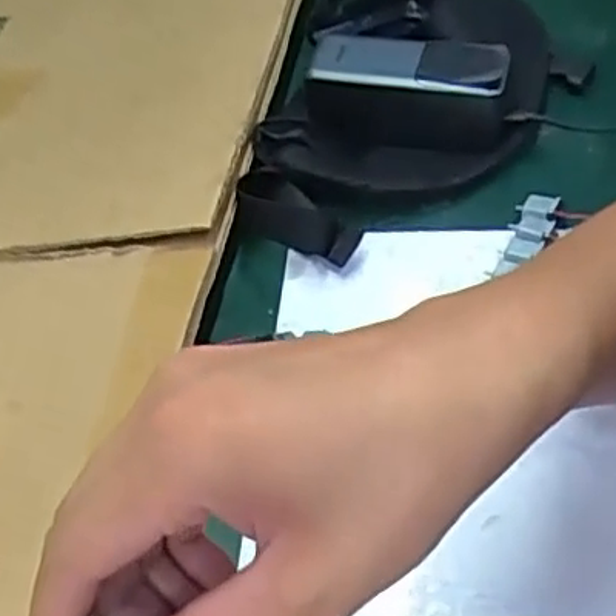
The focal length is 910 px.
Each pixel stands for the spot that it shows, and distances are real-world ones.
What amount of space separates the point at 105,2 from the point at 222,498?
23.40 inches

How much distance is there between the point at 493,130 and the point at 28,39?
386 mm

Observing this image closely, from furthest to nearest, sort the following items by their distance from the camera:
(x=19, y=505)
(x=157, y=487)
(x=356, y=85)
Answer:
1. (x=356, y=85)
2. (x=19, y=505)
3. (x=157, y=487)

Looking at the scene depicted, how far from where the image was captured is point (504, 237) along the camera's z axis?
52.8 centimetres

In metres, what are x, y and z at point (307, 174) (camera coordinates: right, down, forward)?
(0.000, -0.082, 0.555)

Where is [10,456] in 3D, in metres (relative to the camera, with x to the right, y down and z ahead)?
(-0.143, 0.071, 0.447)

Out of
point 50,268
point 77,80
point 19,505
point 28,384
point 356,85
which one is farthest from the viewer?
point 77,80

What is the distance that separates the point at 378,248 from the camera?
0.539 metres

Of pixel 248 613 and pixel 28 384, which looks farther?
pixel 28 384

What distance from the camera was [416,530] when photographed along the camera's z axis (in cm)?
23.4

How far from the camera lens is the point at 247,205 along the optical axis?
519 mm

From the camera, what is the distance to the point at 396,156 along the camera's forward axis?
589 mm

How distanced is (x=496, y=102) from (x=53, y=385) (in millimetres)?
316

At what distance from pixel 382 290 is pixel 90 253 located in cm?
17.0

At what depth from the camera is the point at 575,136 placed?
22.82 inches

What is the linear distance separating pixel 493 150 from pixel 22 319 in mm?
307

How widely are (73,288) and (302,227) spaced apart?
13.3 cm

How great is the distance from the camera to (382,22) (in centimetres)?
69.4

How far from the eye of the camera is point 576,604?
1.254ft

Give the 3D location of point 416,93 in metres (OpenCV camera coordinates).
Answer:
(0.070, -0.138, 0.574)

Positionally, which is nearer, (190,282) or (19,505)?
(19,505)

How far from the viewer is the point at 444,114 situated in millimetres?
579

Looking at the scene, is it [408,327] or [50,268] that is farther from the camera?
[50,268]
